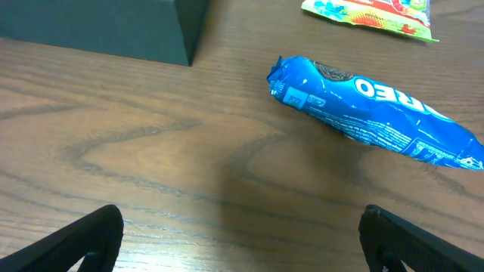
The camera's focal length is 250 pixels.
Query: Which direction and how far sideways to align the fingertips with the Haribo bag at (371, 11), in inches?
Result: right 5.4
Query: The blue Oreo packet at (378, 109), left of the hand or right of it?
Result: right
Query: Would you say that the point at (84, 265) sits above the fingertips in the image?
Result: no
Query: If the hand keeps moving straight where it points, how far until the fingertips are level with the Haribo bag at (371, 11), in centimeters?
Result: 21.4
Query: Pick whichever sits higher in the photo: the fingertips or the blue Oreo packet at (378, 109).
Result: the blue Oreo packet at (378, 109)
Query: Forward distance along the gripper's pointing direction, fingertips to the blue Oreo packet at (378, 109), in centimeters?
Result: 11.1
